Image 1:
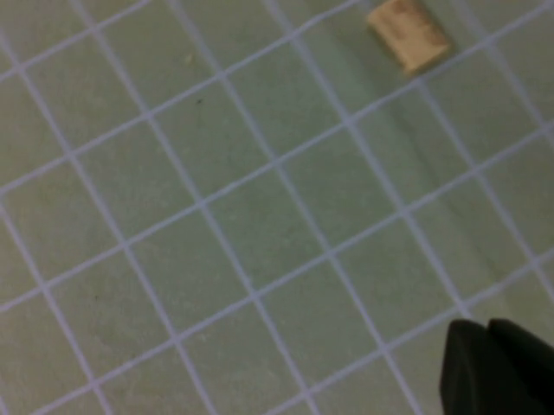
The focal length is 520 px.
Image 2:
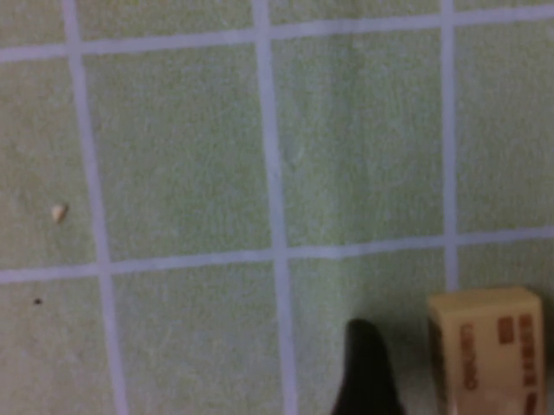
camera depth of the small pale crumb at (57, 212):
128 mm
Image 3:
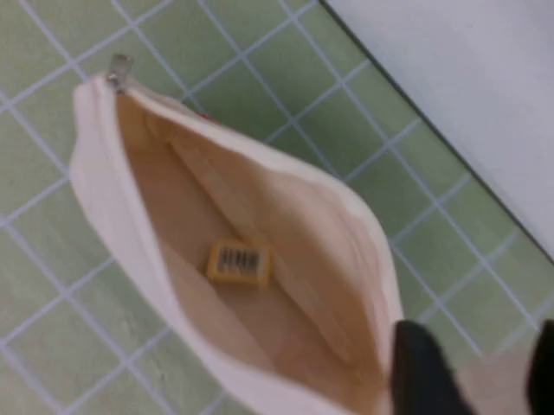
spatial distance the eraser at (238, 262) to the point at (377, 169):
115 mm
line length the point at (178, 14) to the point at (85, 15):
54 mm
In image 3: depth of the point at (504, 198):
355 mm
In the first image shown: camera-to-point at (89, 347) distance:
245 mm
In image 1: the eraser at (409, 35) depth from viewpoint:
259 mm
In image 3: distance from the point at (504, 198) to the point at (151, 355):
247 mm
